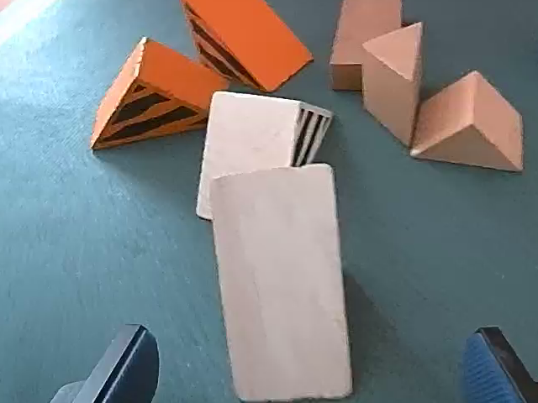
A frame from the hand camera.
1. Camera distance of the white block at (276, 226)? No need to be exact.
5 in
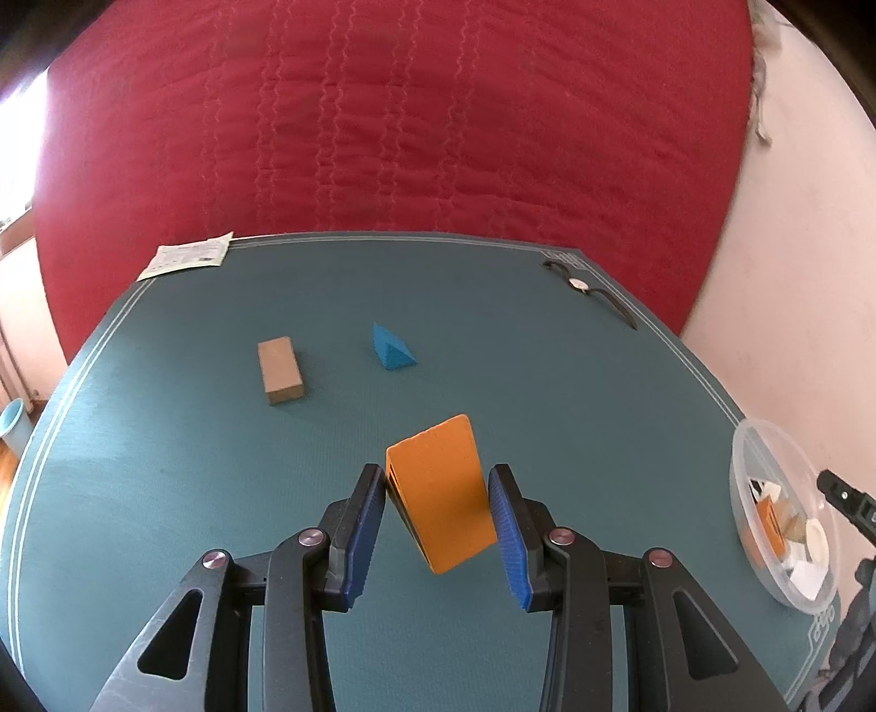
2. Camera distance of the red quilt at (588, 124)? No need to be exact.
17 in
